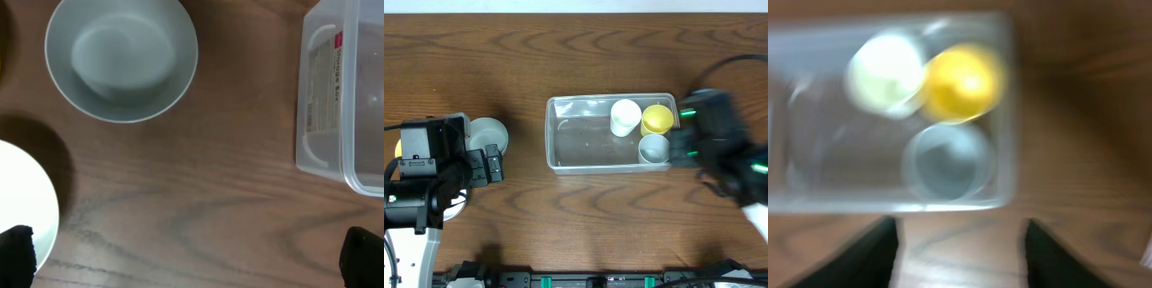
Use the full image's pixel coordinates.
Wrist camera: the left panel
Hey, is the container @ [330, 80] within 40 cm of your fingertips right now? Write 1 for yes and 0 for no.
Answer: 1
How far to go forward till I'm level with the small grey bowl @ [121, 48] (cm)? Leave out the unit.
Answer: 23.1
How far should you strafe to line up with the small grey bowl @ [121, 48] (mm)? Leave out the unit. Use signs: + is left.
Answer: 57
